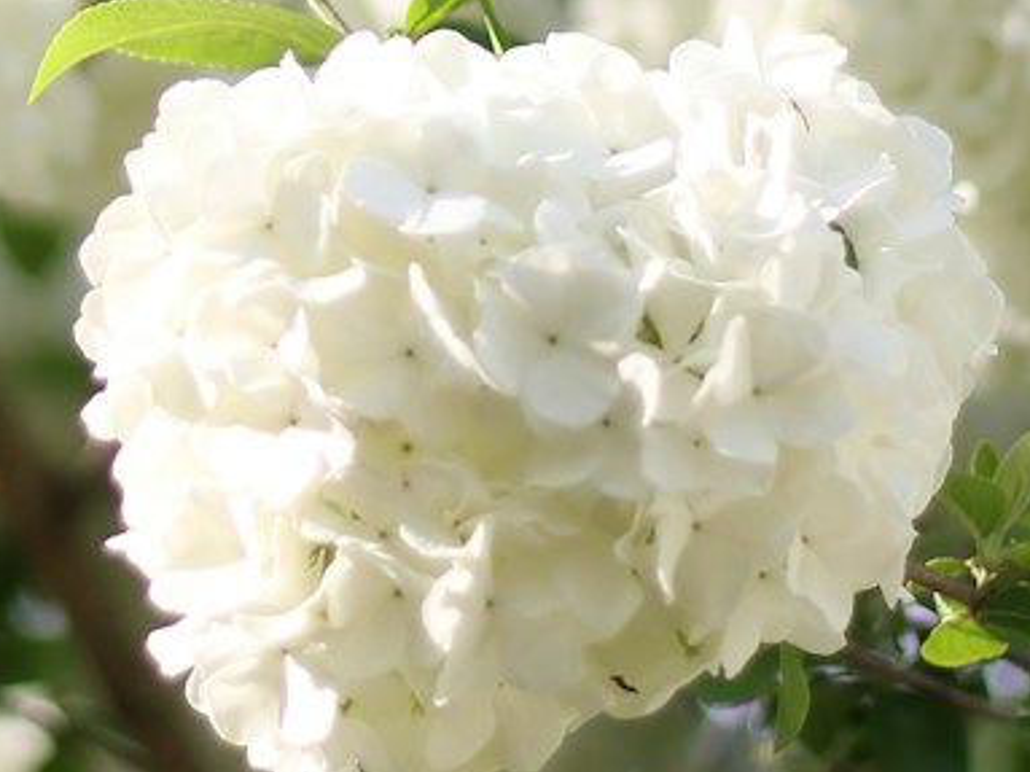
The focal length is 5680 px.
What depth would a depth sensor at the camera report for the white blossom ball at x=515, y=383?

Approximately 29.2in.

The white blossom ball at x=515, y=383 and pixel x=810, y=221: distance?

Approximately 1.9in.

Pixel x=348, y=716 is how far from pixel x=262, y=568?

Approximately 0.9in.

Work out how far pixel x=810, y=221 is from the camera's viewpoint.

Approximately 29.8in.

